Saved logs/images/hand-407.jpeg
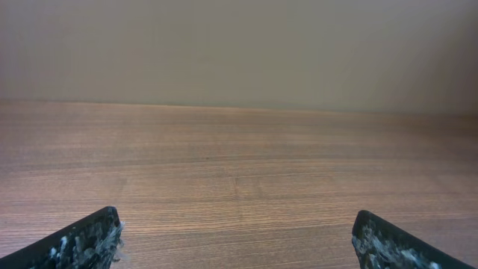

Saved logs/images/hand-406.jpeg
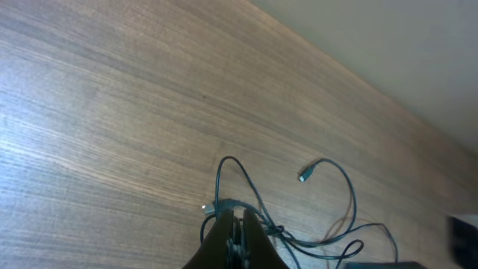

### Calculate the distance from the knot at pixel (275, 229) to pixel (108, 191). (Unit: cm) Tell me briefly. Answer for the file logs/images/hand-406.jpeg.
The distance is about 22.3 centimetres.

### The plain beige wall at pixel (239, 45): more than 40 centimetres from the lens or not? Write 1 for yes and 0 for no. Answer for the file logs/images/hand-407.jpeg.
1

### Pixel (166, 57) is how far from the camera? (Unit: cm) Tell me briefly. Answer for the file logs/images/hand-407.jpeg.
The depth is 55.8 centimetres.

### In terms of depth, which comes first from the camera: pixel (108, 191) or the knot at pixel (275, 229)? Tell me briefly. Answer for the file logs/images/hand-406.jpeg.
Pixel (108, 191) is the nearer one.

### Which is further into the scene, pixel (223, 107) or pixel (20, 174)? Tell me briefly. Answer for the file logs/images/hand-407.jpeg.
Pixel (223, 107) is deeper.

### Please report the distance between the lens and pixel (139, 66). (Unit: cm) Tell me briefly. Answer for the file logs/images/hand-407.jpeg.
It's roughly 55.6 centimetres from the lens.

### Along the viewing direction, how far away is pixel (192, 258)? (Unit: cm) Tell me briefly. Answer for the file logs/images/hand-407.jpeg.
Pixel (192, 258) sits about 26.2 centimetres away.

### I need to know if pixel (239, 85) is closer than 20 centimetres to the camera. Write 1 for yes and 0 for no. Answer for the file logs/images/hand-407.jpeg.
0

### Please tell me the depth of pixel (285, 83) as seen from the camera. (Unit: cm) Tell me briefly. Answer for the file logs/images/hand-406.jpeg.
I'd estimate 43.3 centimetres.

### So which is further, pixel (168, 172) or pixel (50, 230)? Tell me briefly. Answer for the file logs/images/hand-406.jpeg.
I'd go with pixel (168, 172).

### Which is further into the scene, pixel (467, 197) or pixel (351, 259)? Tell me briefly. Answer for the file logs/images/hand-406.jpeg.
Pixel (467, 197), by depth.

